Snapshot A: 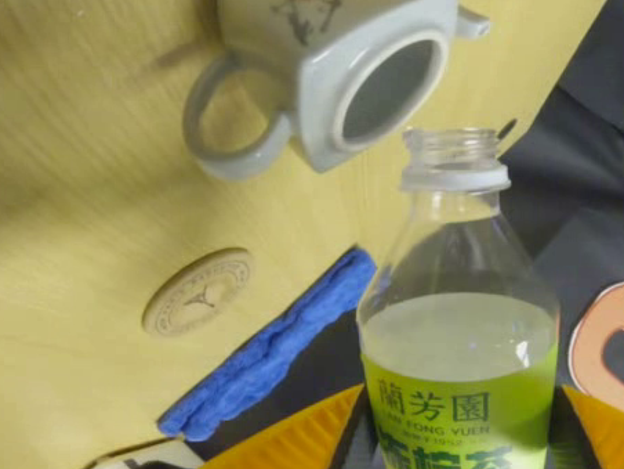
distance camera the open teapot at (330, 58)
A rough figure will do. Close to 10 cm.
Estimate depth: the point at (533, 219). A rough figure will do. The point at (533, 219) sits about 78 cm away.
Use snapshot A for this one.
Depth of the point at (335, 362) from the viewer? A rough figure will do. I'd estimate 66 cm.
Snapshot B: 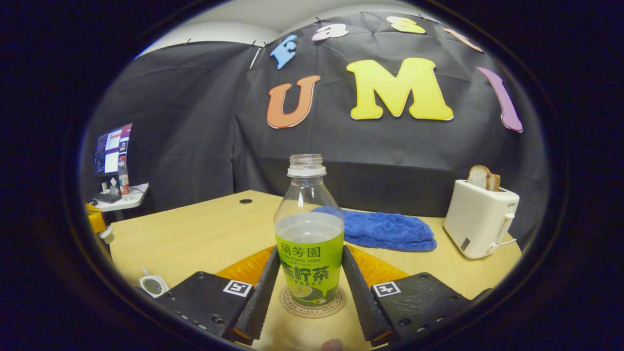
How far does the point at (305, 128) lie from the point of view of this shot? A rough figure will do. About 62 cm.
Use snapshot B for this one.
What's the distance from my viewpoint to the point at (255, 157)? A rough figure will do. Approximately 82 cm.
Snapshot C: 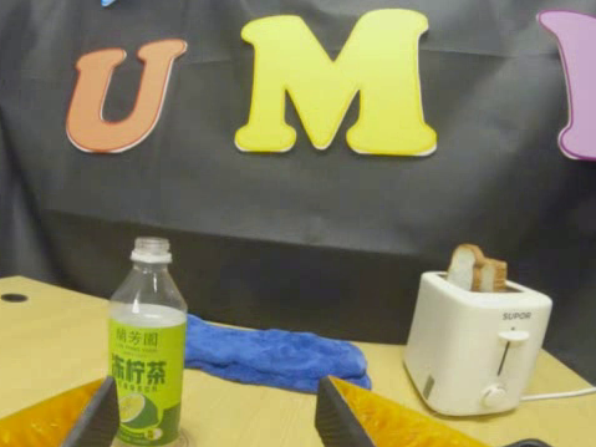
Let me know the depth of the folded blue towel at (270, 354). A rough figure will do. It's roughly 52 cm from the lens.
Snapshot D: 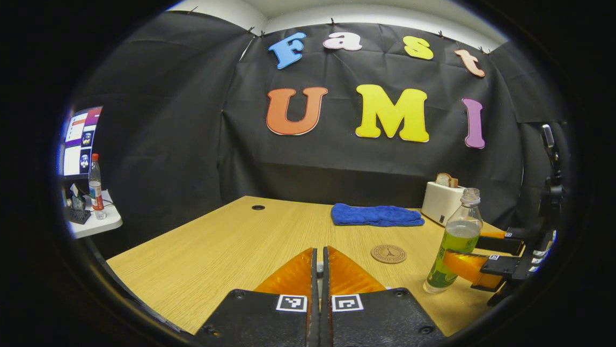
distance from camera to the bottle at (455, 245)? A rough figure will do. About 13 cm from the camera.
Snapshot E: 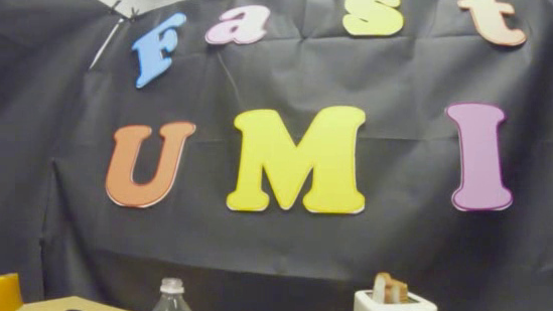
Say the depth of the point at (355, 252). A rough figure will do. Roughly 68 cm from the viewpoint.
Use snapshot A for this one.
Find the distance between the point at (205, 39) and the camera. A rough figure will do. Depth: 14 cm.
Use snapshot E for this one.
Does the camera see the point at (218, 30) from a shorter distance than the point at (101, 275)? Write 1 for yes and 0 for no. 0
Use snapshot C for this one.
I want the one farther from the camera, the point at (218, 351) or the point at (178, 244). The point at (178, 244) is deeper.
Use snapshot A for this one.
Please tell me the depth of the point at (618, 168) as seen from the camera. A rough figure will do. It's roughly 88 cm from the lens.
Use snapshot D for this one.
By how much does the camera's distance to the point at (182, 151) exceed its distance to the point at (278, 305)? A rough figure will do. Roughly 61 cm.
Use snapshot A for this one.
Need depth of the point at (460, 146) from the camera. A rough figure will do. 11 cm, roughly.
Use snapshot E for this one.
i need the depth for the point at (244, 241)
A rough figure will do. I'd estimate 77 cm.
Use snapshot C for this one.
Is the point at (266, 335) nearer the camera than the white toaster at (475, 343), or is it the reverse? Should be the white toaster at (475, 343).
